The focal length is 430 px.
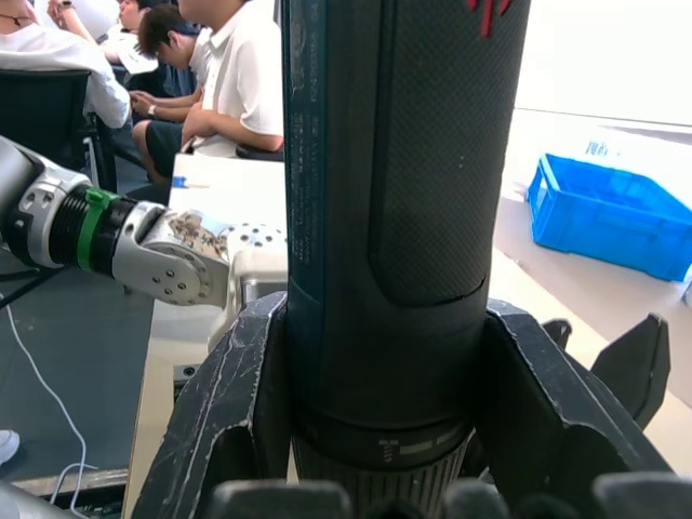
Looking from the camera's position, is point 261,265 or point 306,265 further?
point 261,265

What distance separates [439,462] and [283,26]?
77mm

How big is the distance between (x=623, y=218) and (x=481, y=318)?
21.60 inches

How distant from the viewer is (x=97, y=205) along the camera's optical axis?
0.902 ft

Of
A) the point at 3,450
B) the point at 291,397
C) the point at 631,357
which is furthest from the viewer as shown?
the point at 3,450

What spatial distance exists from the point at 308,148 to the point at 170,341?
11.09 inches

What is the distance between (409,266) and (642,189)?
2.549 feet

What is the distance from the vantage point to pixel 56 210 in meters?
0.268

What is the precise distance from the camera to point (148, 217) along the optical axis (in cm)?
28.4

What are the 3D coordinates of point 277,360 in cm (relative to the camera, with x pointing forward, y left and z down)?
(7.3, 1.2, 1.8)

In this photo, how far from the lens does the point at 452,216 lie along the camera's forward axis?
6.0cm

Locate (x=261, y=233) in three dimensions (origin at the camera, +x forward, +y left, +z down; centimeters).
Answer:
(29.1, 6.0, -1.7)

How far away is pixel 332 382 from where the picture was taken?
7.0cm

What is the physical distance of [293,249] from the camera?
6.9cm

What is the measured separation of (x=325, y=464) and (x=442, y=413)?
24 millimetres

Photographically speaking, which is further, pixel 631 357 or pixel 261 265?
pixel 261 265

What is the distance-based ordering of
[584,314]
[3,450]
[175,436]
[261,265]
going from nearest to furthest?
[175,436], [261,265], [584,314], [3,450]

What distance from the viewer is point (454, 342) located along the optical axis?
2.69 inches

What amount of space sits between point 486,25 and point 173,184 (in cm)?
58.6

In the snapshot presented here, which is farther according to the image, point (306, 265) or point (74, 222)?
point (74, 222)

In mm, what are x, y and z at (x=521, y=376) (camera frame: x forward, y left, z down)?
(64, -26, 18)

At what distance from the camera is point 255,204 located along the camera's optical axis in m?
0.565

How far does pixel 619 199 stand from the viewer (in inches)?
27.61
